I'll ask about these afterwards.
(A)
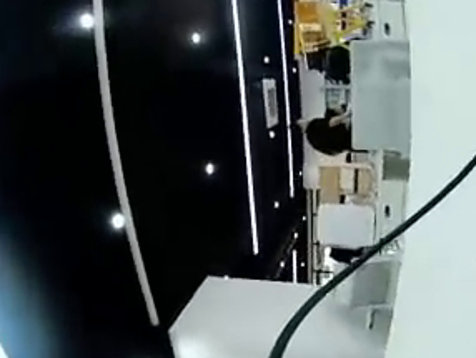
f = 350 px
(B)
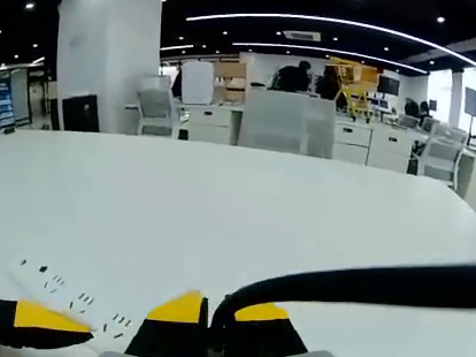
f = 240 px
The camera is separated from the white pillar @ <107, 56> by 2.09 m.
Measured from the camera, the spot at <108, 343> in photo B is 0.13 m away.
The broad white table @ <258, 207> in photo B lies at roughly 0.37 m from the camera.
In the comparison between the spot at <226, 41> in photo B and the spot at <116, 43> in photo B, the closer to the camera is the spot at <116, 43> in photo B.
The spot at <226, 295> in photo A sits 3.44 m from the camera.
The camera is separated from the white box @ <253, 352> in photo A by 2.72 m.
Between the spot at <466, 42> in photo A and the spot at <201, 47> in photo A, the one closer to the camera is the spot at <466, 42> in photo A.
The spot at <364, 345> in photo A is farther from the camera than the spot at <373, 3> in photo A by 0.49 m.
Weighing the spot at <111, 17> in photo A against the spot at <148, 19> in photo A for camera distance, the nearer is the spot at <111, 17> in photo A.
